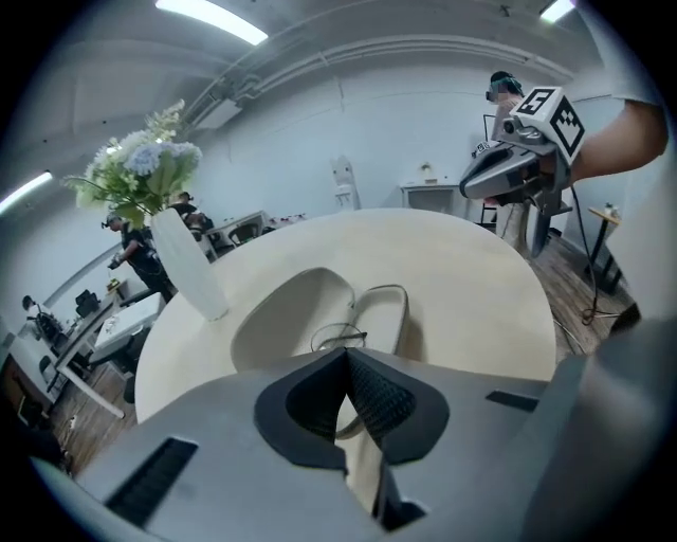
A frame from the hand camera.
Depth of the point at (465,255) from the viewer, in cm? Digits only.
25.9
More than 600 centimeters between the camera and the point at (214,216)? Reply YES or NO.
NO.
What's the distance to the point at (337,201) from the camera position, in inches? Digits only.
92.8
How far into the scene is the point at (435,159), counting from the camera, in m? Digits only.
1.803
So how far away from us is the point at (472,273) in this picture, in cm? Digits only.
21.5
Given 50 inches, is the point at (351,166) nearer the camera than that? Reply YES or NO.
NO.
